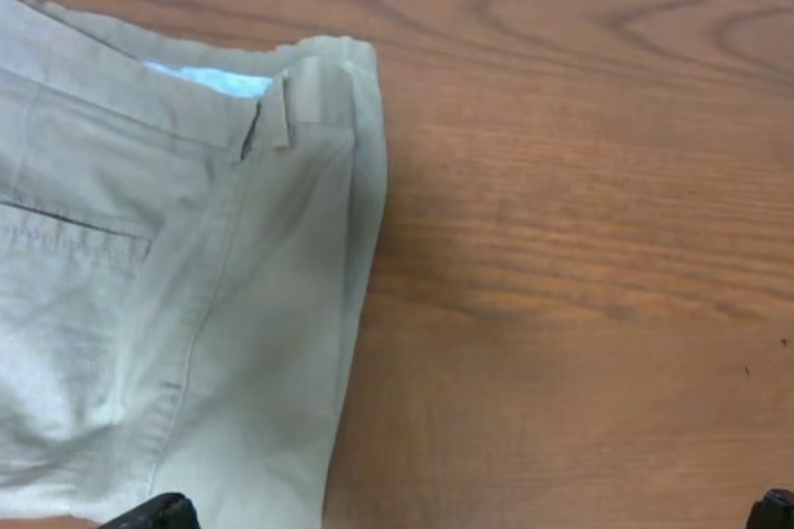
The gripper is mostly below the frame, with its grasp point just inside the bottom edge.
The khaki-green shorts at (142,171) lie to the gripper's left.
In the pointing direction, the distance still to close between the jaws and the khaki-green shorts is 9.7 inches.
The tool-frame vertical offset from the gripper line to the khaki-green shorts comes out to 0.2 inches up.
